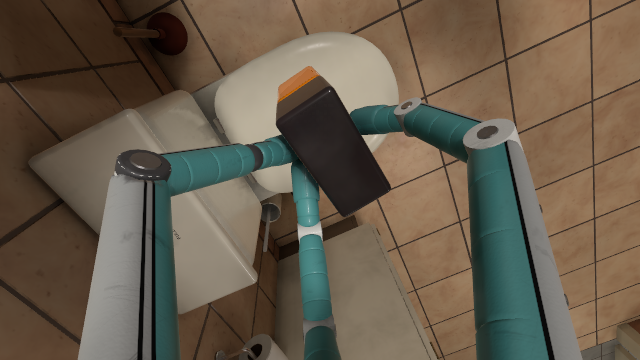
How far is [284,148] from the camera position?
149 millimetres

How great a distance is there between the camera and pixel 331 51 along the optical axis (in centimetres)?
69.8

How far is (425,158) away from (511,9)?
63.6 cm

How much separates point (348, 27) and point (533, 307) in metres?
1.183

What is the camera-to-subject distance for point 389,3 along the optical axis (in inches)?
41.68

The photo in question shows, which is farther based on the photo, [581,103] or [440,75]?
[581,103]

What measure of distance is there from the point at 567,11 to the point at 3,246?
5.648 feet

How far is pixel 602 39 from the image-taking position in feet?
3.896

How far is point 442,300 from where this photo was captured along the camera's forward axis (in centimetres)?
174.5

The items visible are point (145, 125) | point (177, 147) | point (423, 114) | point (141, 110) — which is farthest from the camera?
point (177, 147)

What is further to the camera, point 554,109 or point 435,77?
point 554,109

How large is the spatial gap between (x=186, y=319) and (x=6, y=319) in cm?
33.8

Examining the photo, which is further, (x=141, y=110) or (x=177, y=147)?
(x=177, y=147)

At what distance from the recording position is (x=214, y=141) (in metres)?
0.737

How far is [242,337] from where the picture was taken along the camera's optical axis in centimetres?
84.2

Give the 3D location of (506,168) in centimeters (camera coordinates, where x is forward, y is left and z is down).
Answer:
(7.4, -4.6, -0.3)

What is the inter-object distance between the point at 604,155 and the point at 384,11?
4.233 ft

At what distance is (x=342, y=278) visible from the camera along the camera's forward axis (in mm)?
1117

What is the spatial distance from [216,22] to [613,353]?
3.305 meters

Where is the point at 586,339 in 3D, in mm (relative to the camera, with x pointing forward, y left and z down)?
(2057, -1856, 1111)

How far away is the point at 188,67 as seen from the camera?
3.553 ft

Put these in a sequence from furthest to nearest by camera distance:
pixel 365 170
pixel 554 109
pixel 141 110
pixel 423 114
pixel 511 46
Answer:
pixel 554 109, pixel 511 46, pixel 141 110, pixel 365 170, pixel 423 114

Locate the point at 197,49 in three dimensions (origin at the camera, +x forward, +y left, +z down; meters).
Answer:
(1.061, 0.440, -0.469)
